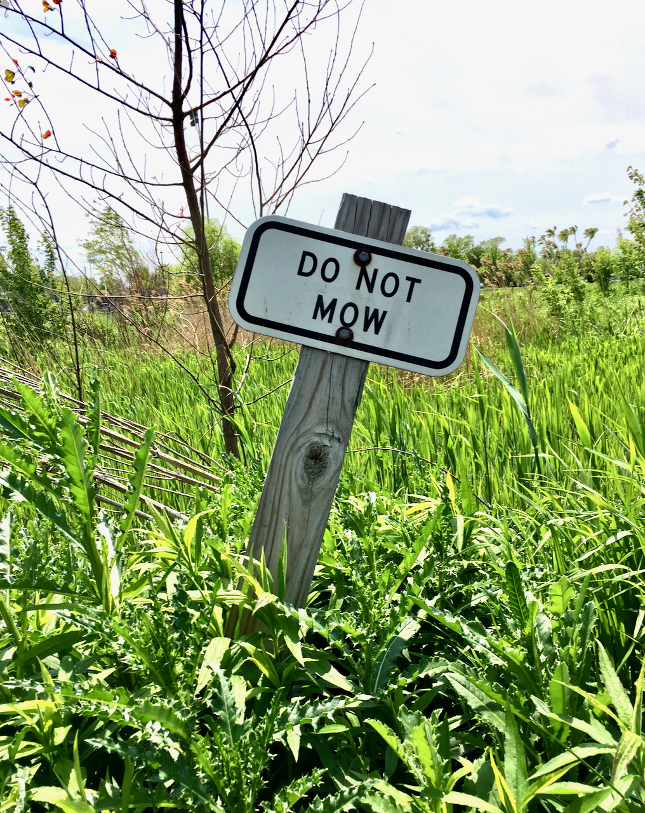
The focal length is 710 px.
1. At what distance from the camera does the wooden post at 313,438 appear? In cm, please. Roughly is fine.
87 cm
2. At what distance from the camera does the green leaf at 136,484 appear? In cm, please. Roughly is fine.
83 cm
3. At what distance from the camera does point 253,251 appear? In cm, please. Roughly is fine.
83 cm
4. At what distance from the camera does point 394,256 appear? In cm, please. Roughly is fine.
83 cm
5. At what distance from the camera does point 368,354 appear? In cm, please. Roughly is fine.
85 cm
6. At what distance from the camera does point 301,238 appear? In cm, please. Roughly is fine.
83 cm
